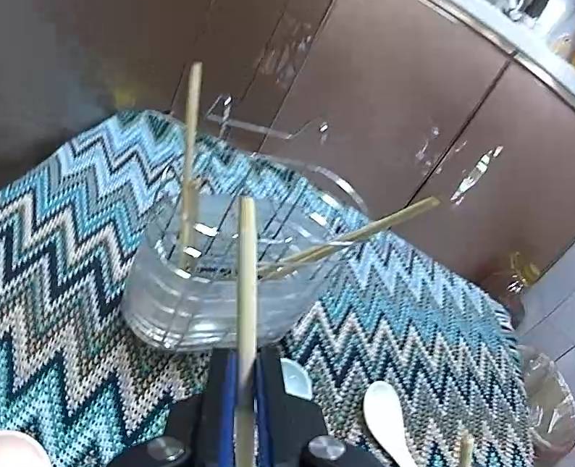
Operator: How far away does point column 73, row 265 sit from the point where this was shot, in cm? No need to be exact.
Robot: 33cm
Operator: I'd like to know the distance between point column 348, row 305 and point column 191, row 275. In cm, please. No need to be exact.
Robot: 23cm
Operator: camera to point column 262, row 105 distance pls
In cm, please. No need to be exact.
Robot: 107cm
